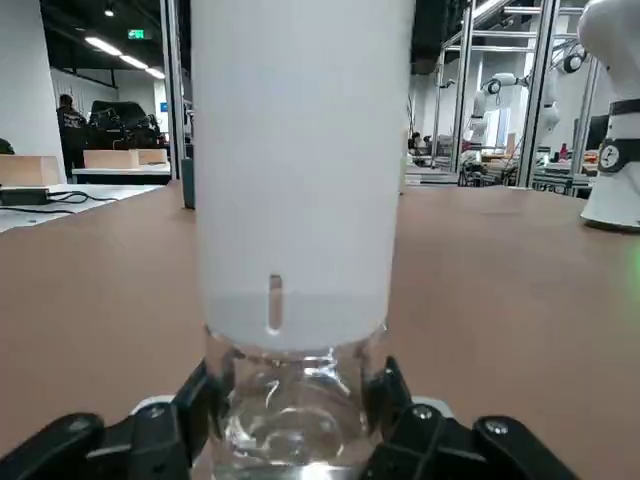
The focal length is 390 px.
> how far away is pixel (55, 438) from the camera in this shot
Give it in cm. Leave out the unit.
9.3
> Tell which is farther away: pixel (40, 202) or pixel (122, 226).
pixel (40, 202)
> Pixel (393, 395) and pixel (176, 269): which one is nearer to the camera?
pixel (393, 395)
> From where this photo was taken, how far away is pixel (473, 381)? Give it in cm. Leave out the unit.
22.3
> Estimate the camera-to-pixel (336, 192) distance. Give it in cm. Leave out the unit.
10.5
